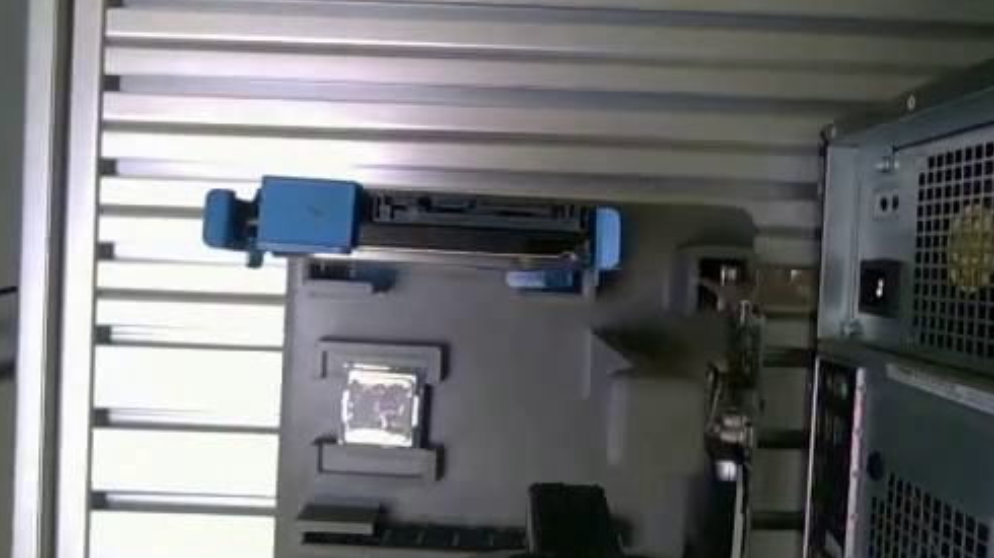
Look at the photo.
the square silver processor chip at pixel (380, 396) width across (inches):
1.4
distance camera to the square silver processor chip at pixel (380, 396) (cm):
35.9
